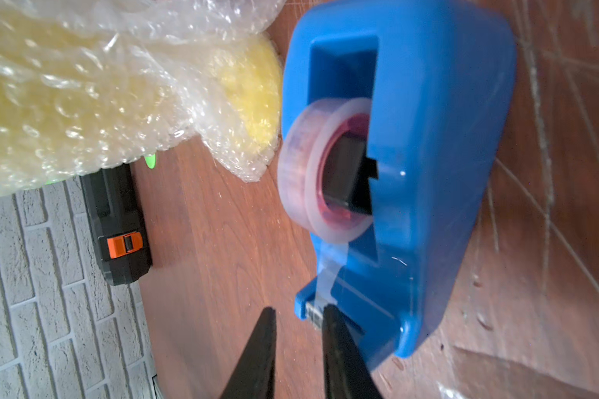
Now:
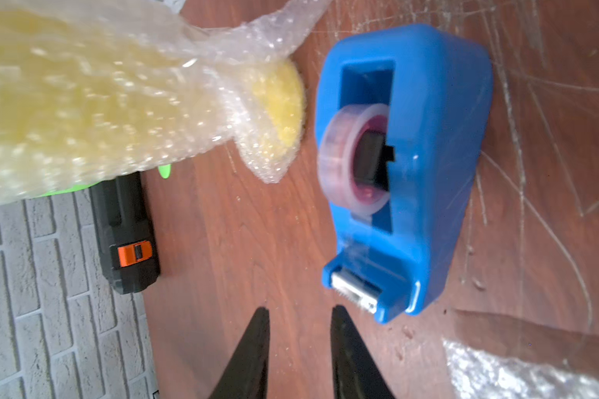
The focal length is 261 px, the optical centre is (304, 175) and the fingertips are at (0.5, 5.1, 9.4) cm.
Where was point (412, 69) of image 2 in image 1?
[404, 51]
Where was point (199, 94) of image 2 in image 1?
[136, 83]
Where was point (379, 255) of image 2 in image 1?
[360, 285]
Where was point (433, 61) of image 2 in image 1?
[433, 39]
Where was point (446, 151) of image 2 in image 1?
[447, 162]
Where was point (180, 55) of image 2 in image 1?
[96, 32]
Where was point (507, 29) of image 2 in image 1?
out of view
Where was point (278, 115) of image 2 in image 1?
[249, 106]
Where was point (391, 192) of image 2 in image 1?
[375, 214]
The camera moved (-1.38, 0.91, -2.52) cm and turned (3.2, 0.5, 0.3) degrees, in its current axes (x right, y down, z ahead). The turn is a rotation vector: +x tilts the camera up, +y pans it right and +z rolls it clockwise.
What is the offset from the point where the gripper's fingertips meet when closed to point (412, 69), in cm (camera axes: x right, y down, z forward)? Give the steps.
Match in image 1: (404, 51)
Lens distortion: small
Without the rotation = (404, 51) rotated by (-3.2, -0.5, -0.3) degrees = (398, 68)
Parallax in x = 398 − 412 = -14 px
Pixels from centre = 398 − 304 = 94 px
Depth = (focal length × move right − pixels from centre × move ahead) ÷ parallax = (261 × (-1.38) − 94 × (-2.52)) ÷ (-14) = (-360.18 − (-236.88)) ÷ (-14) = -123.3 ÷ (-14) = 8.8 cm
Right of the camera ≈ 3.7 cm
Down from the camera ≈ -3.3 cm
Offset = (right, down, depth) − fingertips = (3.7, -3.3, 8.8) − (0.5, 5.1, 9.4) = (3.2, -8.4, -0.6) cm
Is that point where the fingertips would close? no
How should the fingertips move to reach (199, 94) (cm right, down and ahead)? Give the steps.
Match in image 1: (136, 83)
Lens distortion: small
Without the rotation = (136, 83) rotated by (-3.2, -0.5, -0.3) degrees = (135, 99)
Parallax in x = 135 − 199 = -64 px
Pixels from centre = 135 − 304 = -169 px
Depth = (focal length × move right − pixels from centre × move ahead) ÷ parallax = (261 × (-1.38) − (-169) × (-2.52)) ÷ (-64) = (-360.18 − 425.88) ÷ (-64) = -786.06 ÷ (-64) = 12.3 cm
Right of the camera ≈ -4.9 cm
Down from the camera ≈ -3.6 cm
Offset = (right, down, depth) − fingertips = (-4.9, -3.6, 12.3) − (0.5, 5.1, 9.4) = (-5.4, -8.7, 2.9) cm
Is that point where the fingertips would close? no
